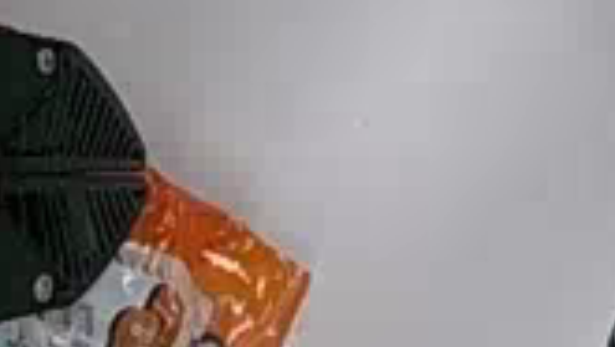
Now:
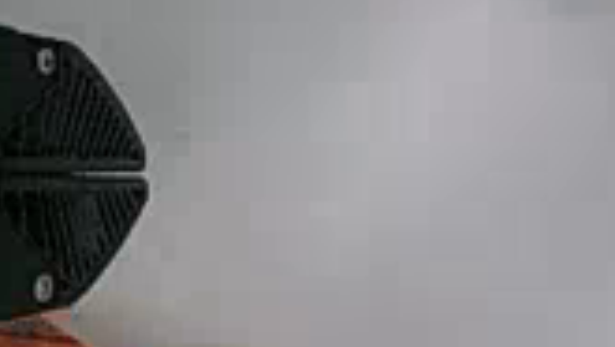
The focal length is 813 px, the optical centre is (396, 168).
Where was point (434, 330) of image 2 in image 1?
[307, 235]
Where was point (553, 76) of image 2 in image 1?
out of view
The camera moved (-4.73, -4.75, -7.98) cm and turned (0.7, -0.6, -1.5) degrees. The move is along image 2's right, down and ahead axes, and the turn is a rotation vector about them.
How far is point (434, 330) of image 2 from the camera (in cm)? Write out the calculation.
Match in image 1: (307, 235)
Lens distortion: small
Corrected for the turn = (307, 235) rotated by (-0.7, 0.6, 1.5) degrees = (314, 243)
Parallax in x = 314 − 434 = -120 px
Pixels from centre = 314 − 396 = -82 px
Depth = (focal length × move right − pixels from centre × move ahead) / parallax = (813 × (-4.73) − (-82) × (-7.98)) / (-120) = (-3845.49 − 654.36) / (-120) = -4499.85 / (-120) = 37.5 cm
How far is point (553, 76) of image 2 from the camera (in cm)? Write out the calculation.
Match in image 1: out of view, so can't triangulate
Estimated depth ≈ 41.8 cm
